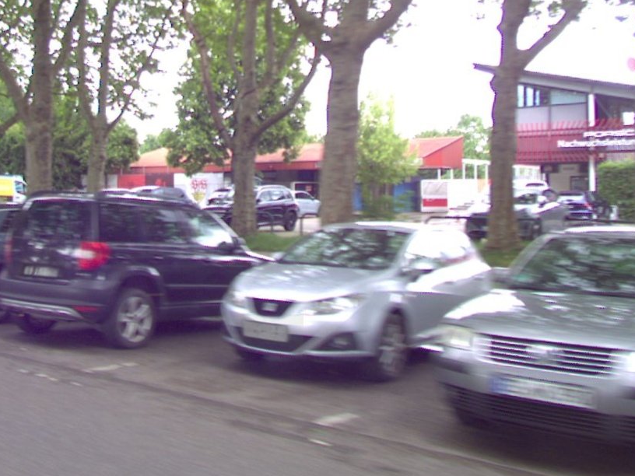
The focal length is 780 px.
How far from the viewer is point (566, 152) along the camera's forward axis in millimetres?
39834

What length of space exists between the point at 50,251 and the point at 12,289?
58 centimetres

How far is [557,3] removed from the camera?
22071 millimetres

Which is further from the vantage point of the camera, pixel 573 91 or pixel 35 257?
pixel 573 91

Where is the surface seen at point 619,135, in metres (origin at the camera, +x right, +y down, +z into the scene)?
(13.80, -4.71, 38.08)

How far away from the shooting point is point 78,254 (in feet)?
25.8

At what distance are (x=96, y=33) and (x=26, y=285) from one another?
22.2 metres

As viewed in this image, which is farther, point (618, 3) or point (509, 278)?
point (618, 3)

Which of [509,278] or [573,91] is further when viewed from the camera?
[573,91]

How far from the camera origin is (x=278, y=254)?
333 inches

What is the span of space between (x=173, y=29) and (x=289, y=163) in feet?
74.6

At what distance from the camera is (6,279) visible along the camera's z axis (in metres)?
8.27

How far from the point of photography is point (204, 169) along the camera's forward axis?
49.7 meters

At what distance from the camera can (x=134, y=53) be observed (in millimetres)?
28878

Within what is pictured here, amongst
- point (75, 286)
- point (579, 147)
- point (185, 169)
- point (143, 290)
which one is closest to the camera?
point (75, 286)

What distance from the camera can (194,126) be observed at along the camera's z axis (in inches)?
1818

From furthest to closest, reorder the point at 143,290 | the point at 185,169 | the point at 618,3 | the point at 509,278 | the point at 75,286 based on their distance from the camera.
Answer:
1. the point at 185,169
2. the point at 618,3
3. the point at 143,290
4. the point at 75,286
5. the point at 509,278

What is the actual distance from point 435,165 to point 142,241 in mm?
40416

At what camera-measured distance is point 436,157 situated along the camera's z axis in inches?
1870

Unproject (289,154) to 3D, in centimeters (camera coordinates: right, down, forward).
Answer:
(-189, -512, 4885)

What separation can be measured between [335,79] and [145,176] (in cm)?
4613

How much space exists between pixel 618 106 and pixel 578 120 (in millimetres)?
4605

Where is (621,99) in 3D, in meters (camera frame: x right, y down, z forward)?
(14.60, -6.64, 39.96)
